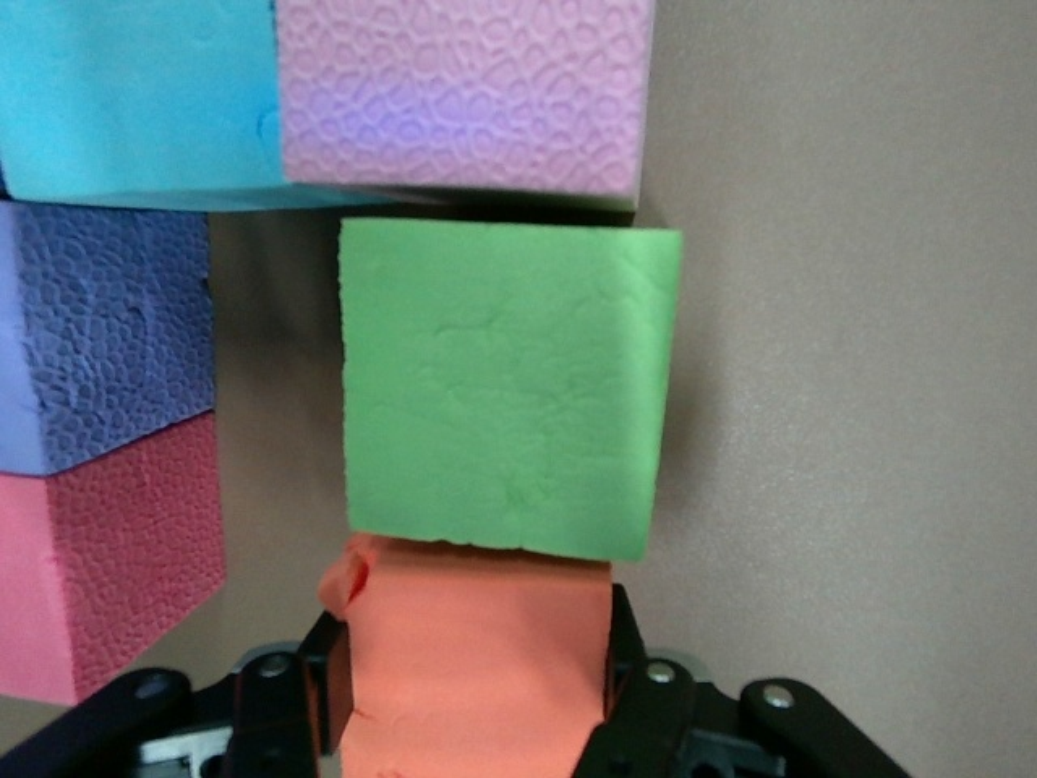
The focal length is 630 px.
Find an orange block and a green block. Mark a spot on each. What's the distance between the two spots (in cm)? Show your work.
Orange block: at (480, 647), depth ≈ 12.7 cm
Green block: at (509, 344), depth ≈ 11.1 cm
Gap across the image ≈ 6.1 cm
Depth gap = 12.7 - 11.1 = 1.6 cm
Distance = sqrt(gap across the image^2 + depth gap^2) = sqrt(6.1^2 + 1.6^2) = 6.3 cm
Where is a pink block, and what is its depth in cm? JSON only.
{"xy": [114, 542], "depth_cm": 15.7}
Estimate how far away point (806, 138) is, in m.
0.15
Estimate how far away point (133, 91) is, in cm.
11.0
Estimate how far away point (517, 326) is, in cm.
11.0
